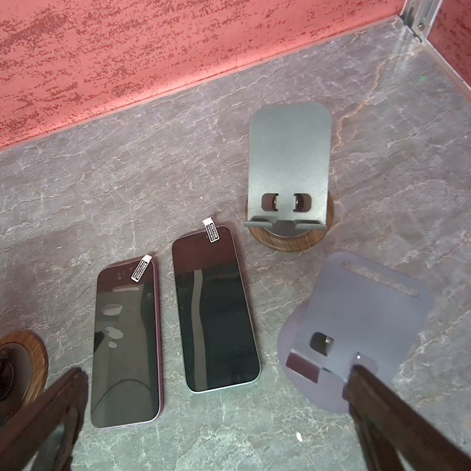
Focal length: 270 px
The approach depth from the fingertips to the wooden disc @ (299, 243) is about 17.8 centimetres.
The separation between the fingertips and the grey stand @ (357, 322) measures 11.7 centimetres.
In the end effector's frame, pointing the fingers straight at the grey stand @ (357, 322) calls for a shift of 9.2 centimetres to the right and 3.5 centimetres down.
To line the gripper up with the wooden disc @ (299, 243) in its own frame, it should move 9.3 centimetres to the right and 4.7 centimetres down.
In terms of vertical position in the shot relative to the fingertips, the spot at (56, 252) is further up.
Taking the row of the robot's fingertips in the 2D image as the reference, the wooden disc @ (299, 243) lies above it.
